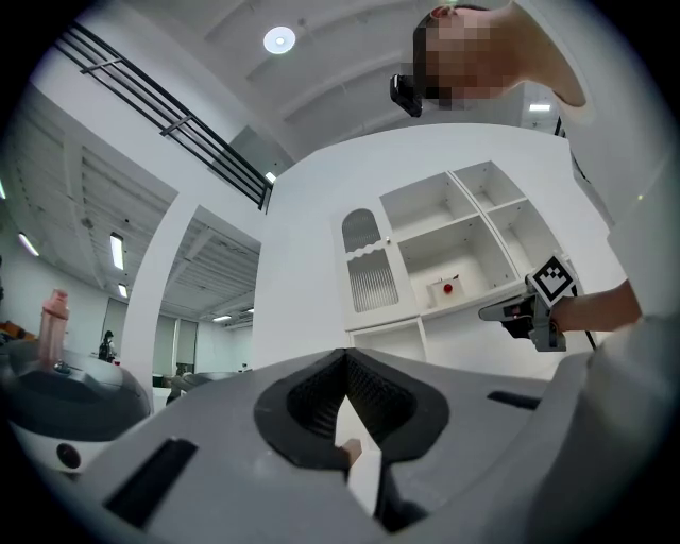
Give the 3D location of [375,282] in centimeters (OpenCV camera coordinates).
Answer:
(14.0, 4.7, 64.3)

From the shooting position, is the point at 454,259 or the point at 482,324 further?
the point at 454,259

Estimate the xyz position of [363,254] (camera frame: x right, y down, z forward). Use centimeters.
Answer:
(10.2, -7.3, 71.4)

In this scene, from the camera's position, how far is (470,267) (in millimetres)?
689

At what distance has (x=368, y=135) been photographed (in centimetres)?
158.2

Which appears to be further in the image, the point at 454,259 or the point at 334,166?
the point at 334,166

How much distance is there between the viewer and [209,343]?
4.95m

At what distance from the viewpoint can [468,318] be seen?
0.64 meters

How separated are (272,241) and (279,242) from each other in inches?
5.44

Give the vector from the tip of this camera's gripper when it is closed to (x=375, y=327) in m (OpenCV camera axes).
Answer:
(0.125, 0.168, 0.484)

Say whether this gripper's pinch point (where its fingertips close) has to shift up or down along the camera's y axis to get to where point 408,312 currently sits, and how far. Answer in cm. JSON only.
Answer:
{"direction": "down", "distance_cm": 9.8}

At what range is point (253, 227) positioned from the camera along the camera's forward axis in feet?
5.42

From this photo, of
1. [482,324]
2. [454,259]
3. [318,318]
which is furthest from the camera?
[318,318]

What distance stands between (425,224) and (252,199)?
7.102 feet

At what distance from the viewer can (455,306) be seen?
50.5cm

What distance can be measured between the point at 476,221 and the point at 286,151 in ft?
12.33

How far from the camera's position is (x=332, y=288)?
1.03 meters

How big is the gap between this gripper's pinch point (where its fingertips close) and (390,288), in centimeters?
52.7

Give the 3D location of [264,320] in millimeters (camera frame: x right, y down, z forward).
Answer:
(-652, 420, 1244)

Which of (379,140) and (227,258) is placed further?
(227,258)

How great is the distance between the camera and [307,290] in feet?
3.70

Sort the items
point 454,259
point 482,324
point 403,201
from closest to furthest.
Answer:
point 482,324 → point 454,259 → point 403,201

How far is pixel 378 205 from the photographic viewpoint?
2.527 ft

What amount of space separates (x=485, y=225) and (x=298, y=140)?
458.4 centimetres

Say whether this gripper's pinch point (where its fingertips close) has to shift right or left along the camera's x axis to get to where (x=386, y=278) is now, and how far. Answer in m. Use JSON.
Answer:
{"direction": "right", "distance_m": 0.171}

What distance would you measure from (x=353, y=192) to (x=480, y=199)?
3.123ft

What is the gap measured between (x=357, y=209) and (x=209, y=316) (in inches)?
243.82
